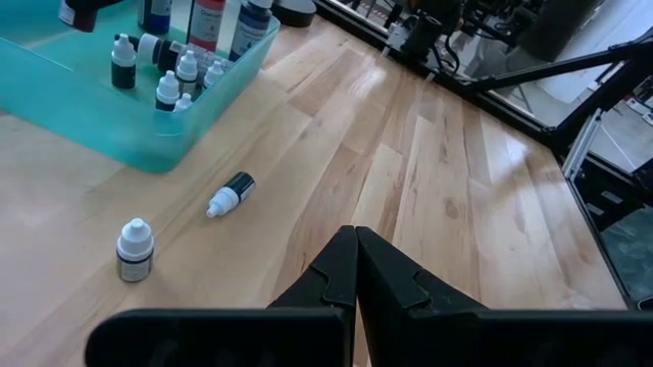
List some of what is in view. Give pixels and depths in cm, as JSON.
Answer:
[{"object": "upright bottle", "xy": [133, 250], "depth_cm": 18.5}]

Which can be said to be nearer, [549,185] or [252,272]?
[252,272]

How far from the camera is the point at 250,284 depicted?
0.753 feet

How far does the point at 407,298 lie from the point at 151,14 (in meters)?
0.454

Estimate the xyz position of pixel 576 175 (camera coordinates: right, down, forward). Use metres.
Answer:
(0.517, -0.023, 0.682)

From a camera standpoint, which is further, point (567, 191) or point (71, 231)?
point (567, 191)

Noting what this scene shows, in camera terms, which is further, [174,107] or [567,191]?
[567,191]

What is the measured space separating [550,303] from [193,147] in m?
0.401

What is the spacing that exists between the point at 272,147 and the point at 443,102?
43.3 centimetres

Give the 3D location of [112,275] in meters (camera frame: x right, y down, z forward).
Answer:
(-0.131, 0.054, 0.197)

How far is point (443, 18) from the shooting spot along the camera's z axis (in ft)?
2.081

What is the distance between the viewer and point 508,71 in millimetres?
700

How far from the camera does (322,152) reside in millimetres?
372

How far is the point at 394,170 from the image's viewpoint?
0.405m

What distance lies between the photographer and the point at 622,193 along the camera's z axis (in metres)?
0.712

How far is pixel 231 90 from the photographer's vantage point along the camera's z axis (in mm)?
330

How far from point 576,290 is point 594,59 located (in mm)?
475

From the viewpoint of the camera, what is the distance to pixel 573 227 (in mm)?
505
